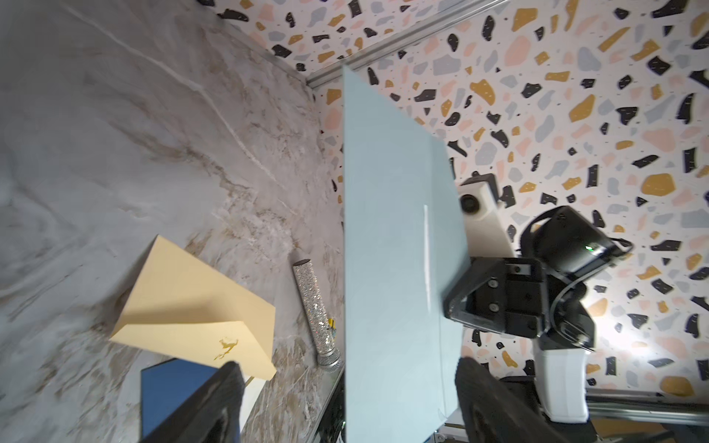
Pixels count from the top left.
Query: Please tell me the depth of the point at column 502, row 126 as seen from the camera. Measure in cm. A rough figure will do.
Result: 66 centimetres.
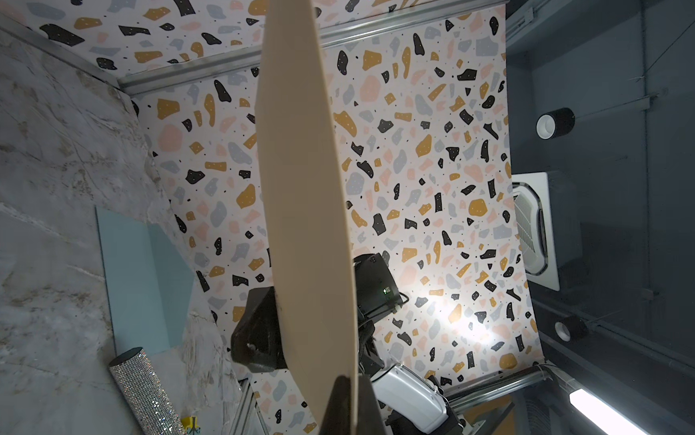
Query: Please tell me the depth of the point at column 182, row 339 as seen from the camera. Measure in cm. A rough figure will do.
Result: 51 centimetres.
